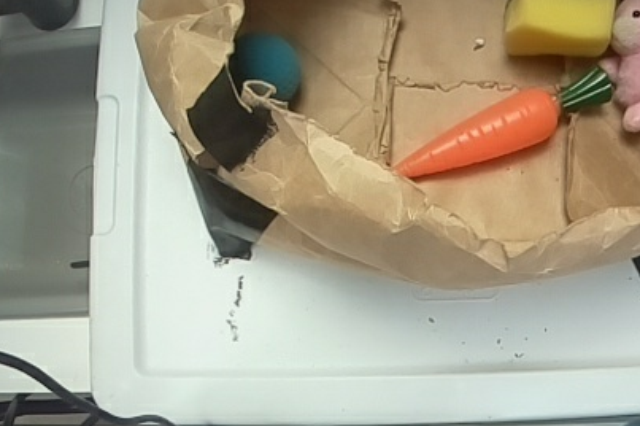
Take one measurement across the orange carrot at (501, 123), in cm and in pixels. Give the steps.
True span ≈ 2.9 cm
Opposite edges: (493, 103), (513, 152)
Span in the image = sqrt((513 - 493)^2 + (152 - 103)^2) = 53 px
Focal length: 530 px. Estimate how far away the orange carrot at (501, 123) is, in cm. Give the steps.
Distance from the camera = focal length * true span / span in the image = 530 * 2.9 / 53 = 29.0 cm
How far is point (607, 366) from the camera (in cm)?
28.9
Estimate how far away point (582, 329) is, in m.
0.29
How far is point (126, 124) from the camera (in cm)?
30.6
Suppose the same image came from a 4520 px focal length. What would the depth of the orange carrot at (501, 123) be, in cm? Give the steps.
Distance from the camera = focal length * true span / span in the image = 4520 * 2.9 / 53 = 247.3 cm
